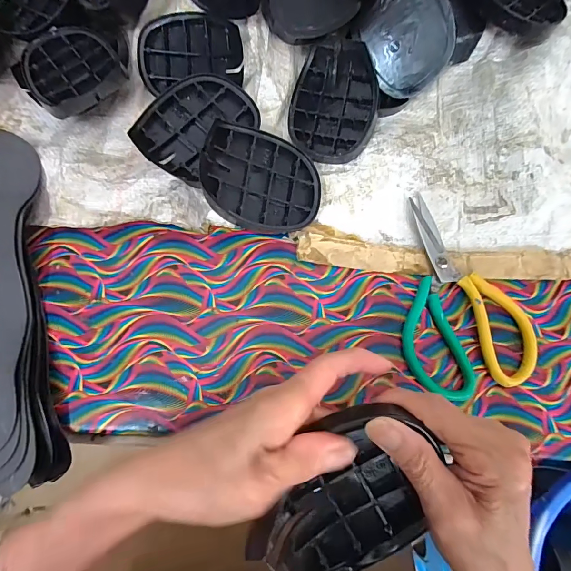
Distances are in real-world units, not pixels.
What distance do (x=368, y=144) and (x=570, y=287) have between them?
0.241 m

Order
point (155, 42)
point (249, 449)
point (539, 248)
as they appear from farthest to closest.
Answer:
point (155, 42) → point (539, 248) → point (249, 449)

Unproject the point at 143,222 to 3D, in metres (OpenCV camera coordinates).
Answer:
(-0.133, -0.059, 0.340)

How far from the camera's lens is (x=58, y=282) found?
33.2 cm

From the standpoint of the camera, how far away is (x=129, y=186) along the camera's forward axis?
1.145ft

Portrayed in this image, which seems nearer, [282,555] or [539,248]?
[282,555]

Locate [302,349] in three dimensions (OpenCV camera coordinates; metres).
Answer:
(0.015, 0.057, 0.321)

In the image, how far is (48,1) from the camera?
1.267 ft

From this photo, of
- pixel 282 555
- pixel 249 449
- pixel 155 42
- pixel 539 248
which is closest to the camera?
pixel 249 449

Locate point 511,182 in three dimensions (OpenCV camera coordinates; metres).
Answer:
(0.221, -0.100, 0.354)

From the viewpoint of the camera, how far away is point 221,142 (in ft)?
1.056

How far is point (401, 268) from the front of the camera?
0.343 metres

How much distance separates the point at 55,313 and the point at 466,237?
1.283ft

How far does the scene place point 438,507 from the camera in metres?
0.190

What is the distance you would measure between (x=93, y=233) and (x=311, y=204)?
0.692 ft

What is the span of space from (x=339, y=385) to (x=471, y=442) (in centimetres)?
12.9

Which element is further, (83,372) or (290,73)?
(290,73)

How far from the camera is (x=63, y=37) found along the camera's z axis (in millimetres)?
378

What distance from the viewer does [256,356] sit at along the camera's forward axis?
317mm

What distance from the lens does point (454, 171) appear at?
369 mm

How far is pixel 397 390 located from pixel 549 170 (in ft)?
0.920

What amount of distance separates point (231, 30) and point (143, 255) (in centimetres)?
24.0

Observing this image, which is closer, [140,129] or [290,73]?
[140,129]
